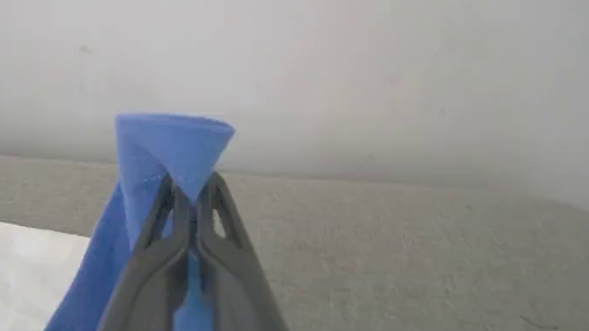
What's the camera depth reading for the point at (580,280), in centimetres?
31.6
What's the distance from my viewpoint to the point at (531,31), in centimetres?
33.4
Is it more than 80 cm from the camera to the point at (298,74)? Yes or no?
No
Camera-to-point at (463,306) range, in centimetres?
28.8
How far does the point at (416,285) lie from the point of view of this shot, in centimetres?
29.3
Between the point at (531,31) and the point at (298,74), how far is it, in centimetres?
16.6
